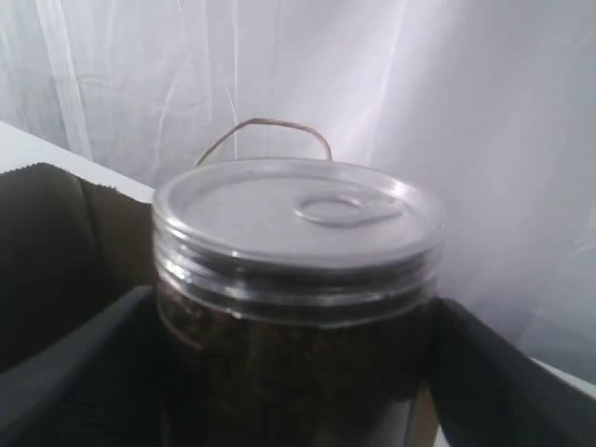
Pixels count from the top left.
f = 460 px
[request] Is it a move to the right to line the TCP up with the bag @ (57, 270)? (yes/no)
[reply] no
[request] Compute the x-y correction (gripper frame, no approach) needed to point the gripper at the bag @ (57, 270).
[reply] left by 0.128 m / down by 0.050 m
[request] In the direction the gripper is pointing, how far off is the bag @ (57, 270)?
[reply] 0.123 m
